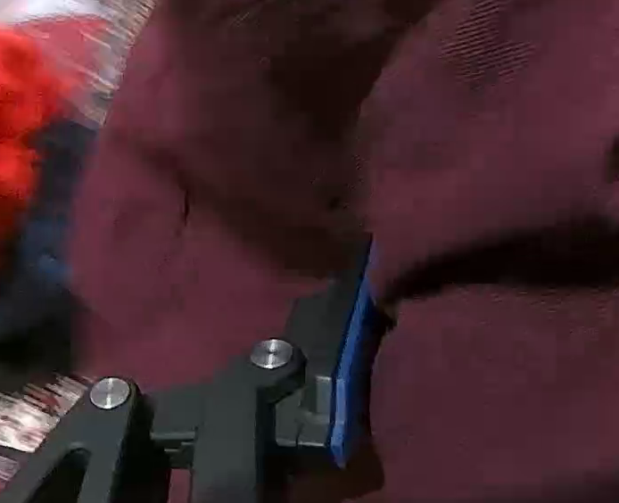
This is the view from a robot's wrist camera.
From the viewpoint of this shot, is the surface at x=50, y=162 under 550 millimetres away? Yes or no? Yes
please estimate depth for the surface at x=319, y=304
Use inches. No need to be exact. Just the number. 4
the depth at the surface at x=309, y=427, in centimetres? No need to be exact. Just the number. 7
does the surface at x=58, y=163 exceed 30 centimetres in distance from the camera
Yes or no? Yes
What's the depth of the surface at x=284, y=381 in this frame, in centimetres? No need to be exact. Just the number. 8
